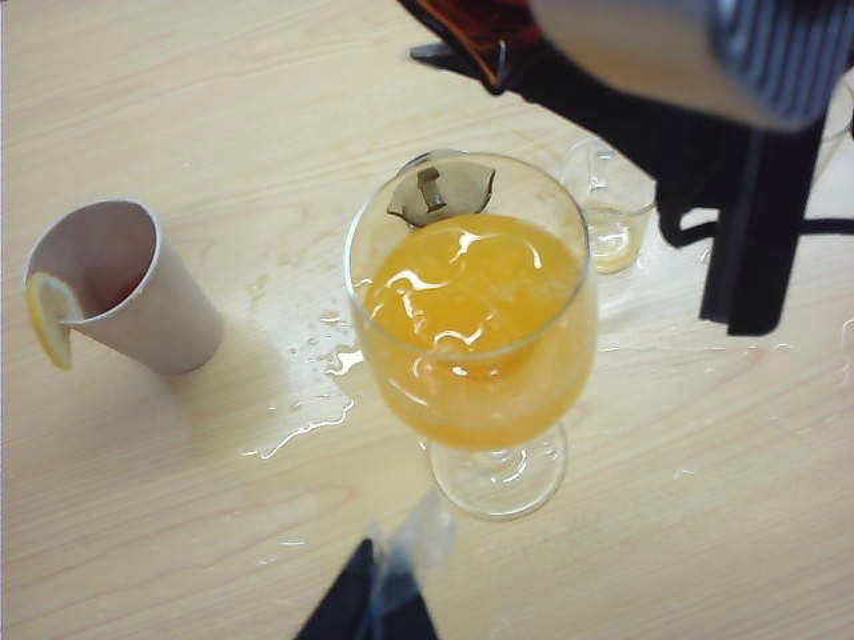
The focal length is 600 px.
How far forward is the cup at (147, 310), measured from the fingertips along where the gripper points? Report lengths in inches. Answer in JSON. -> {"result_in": 8}
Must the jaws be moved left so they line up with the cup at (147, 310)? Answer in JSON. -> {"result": true}
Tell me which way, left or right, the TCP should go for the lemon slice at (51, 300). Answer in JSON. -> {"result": "left"}
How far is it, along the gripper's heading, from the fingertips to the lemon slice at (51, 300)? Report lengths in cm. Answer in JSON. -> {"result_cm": 19}
